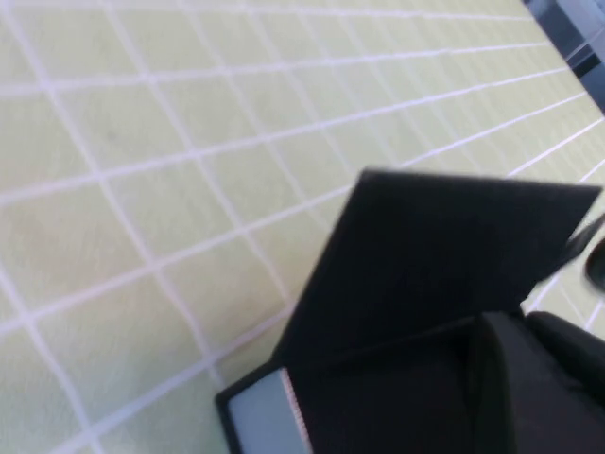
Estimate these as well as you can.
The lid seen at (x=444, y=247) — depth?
~19.4 centimeters.
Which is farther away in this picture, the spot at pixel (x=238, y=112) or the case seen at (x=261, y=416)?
The spot at pixel (x=238, y=112).
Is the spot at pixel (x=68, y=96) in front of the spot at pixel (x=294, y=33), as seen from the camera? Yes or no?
Yes.
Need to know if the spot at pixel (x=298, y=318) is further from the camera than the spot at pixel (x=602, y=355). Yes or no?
Yes.
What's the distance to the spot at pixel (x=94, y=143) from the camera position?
~21.7 centimeters.
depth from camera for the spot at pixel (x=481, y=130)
~45.3 centimeters.
